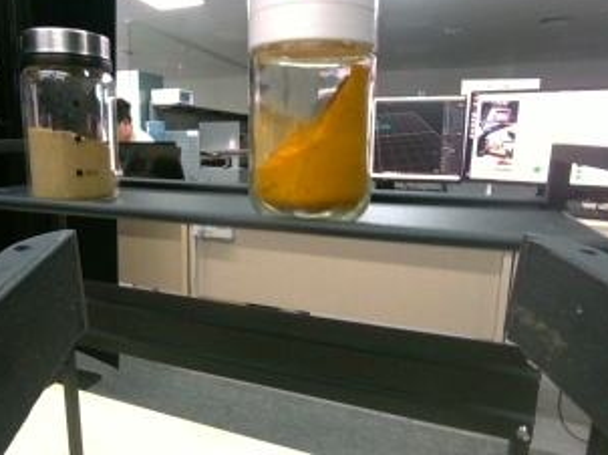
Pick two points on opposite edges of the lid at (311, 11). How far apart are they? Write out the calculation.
Physical span ≈ 5.4 cm
Endpoints: (250, 11), (377, 11)
Span in pixels = 377 - 250 = 127 px
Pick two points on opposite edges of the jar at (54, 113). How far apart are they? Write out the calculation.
Physical span ≈ 5.2 cm
Endpoints: (23, 115), (112, 111)
Span in pixels = √((112 - 23)² + (115 - 111)²) = 89 px
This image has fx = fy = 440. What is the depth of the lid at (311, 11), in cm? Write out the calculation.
Distance = focal length × physical span / span in pixels = 440 × 5.4 / 127 = 18.7 cm
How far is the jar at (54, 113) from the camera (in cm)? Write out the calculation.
Distance = focal length × physical span / span in pixels = 440 × 5.2 / 89 = 25.7 cm
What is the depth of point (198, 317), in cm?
32.1
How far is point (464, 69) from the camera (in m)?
5.022
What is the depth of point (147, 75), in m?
4.973
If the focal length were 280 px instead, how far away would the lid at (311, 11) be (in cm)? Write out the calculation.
Distance = focal length × physical span / span in pixels = 280 × 5.4 / 127 = 11.9 cm
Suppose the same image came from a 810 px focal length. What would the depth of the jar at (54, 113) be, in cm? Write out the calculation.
Distance = focal length × physical span / span in pixels = 810 × 5.2 / 89 = 47.3 cm
